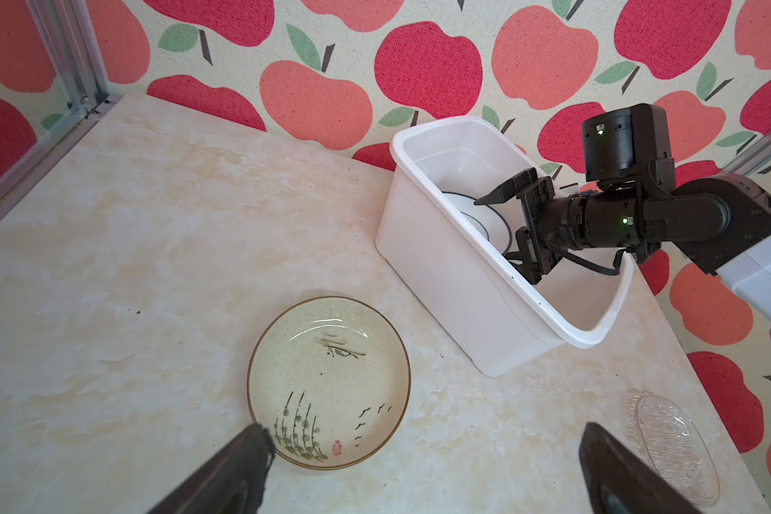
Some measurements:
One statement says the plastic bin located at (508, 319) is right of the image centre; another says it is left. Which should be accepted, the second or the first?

the first

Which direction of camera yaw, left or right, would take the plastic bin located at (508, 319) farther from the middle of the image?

left

